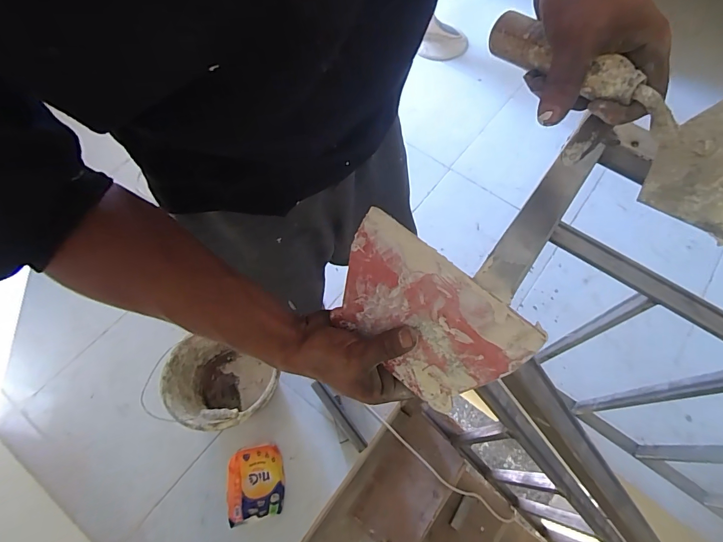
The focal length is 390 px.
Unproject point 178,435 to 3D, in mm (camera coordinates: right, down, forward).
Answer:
(-507, 466, 1138)

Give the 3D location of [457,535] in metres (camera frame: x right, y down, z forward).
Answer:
(0.314, 0.850, 1.208)

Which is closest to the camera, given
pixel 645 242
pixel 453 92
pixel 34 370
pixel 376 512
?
pixel 376 512

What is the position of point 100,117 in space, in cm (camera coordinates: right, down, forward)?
(-18.5, -11.0, 29.9)

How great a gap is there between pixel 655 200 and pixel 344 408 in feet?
3.264

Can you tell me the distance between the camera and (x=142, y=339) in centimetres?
124.8

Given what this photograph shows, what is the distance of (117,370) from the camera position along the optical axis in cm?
122.0

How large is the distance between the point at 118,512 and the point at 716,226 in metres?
1.325

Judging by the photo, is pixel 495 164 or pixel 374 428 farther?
pixel 495 164

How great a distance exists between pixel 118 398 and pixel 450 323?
120.8 cm

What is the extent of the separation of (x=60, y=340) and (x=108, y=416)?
0.283 meters

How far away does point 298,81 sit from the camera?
0.309 meters

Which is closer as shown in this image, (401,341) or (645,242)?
(401,341)

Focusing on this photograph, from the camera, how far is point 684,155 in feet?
0.821

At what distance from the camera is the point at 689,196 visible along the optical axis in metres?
0.242

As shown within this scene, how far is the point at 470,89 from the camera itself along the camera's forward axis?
5.589 feet

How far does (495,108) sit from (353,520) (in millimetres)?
1638

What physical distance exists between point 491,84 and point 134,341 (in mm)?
1705

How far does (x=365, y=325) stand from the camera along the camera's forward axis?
35.9cm

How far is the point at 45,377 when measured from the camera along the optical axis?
1.206 m

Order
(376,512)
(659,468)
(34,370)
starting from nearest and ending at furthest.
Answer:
(659,468), (376,512), (34,370)

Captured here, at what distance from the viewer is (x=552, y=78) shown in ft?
0.864

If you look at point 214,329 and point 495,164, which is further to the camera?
point 495,164
